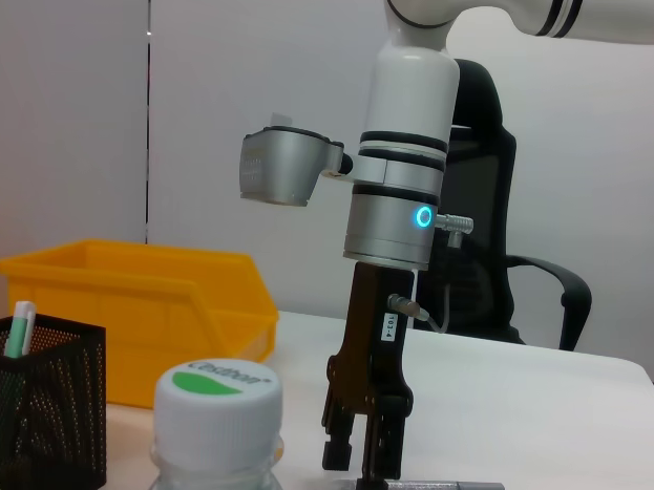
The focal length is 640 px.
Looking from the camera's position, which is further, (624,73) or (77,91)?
(624,73)

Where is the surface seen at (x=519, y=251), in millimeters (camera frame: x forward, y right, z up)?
(2480, 738, -24)

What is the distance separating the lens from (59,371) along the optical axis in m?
0.38

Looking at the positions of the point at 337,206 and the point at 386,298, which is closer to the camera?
the point at 386,298

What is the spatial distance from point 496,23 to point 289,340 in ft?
6.32

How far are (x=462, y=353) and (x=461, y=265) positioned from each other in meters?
1.15

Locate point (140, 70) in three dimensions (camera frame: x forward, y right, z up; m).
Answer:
(0.877, -0.255, 0.238)

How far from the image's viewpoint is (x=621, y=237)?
2.42m

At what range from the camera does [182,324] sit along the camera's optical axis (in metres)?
0.52

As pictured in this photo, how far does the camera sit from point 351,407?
419 mm

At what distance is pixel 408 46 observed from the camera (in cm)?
41.9

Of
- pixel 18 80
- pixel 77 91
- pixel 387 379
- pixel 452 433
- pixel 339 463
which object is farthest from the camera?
pixel 77 91

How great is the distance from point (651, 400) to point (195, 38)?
2.314ft

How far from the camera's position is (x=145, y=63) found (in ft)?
2.92

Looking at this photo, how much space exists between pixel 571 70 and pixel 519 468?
212.6cm

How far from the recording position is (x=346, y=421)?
1.458ft

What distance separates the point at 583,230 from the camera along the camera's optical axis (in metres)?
2.43

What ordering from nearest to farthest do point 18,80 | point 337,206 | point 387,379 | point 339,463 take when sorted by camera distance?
point 387,379 < point 339,463 < point 18,80 < point 337,206

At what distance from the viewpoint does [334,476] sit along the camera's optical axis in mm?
459

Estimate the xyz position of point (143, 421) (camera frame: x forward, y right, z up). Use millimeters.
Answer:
(528, -152, -146)

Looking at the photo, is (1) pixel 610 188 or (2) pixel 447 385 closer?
(2) pixel 447 385

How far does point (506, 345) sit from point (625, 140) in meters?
1.85

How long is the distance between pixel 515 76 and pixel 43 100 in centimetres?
200.0
